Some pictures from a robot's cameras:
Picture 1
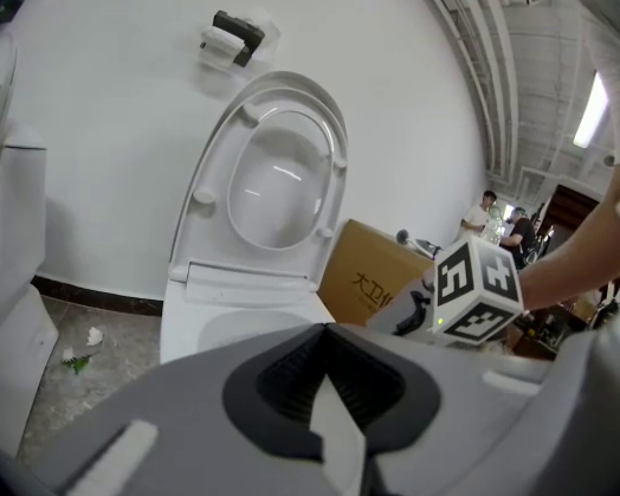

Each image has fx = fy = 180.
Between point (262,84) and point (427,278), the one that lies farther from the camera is point (262,84).
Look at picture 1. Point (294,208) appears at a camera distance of 47 centimetres.
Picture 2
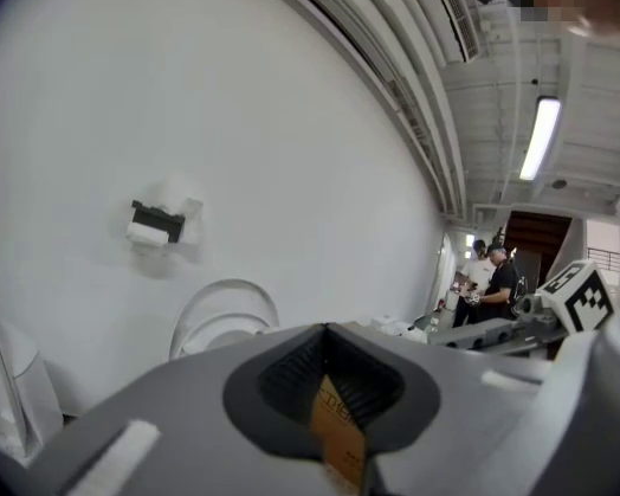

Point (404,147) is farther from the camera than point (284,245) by 68 centimetres.
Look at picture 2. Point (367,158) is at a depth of 114 centimetres.
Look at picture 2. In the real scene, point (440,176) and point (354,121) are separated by 179 centimetres, point to point.
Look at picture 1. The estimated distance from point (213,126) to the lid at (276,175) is 31 centimetres.
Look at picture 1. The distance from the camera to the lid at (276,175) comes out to 42 centimetres.
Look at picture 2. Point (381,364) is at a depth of 6 centimetres.
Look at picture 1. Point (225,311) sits 33 centimetres from the camera.
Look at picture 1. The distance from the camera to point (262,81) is 31 centimetres.
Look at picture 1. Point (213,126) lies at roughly 46 centimetres from the camera.
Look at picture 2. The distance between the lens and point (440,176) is 198 centimetres.
